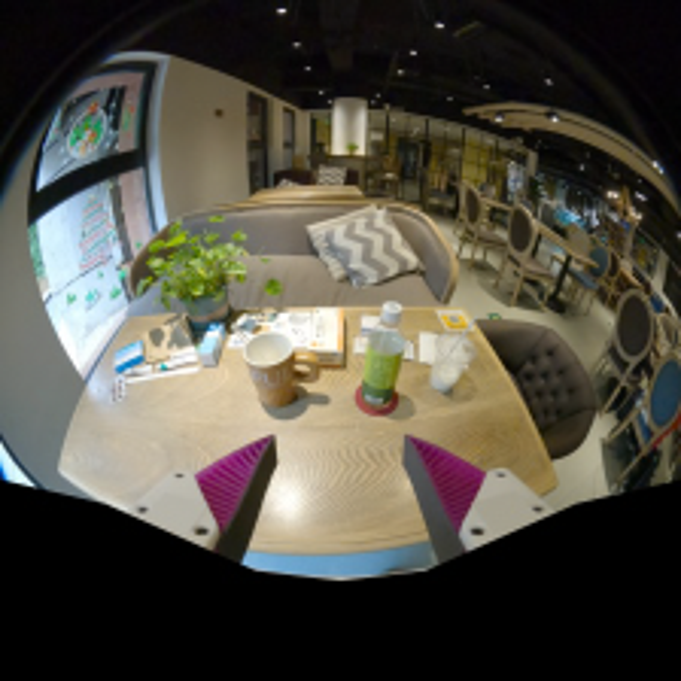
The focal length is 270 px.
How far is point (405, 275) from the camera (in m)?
1.388
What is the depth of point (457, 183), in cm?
516.6
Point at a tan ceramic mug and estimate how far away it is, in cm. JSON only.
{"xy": [281, 375], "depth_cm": 43.6}
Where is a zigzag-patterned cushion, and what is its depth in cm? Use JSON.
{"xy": [372, 250], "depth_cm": 130.1}
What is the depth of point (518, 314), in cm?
213.8
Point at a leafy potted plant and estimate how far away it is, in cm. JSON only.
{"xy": [196, 272], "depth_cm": 54.1}
